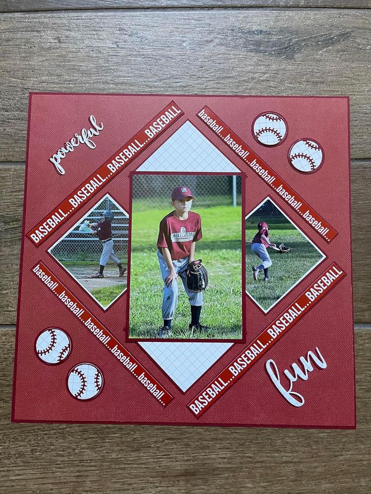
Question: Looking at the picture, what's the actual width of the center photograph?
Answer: 4.2 inches

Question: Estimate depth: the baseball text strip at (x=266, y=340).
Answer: 17.5 inches

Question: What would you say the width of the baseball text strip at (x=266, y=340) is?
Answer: 0.6 inches

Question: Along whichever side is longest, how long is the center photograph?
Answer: 6.0 inches

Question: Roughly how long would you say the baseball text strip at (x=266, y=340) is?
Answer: 7.3 inches

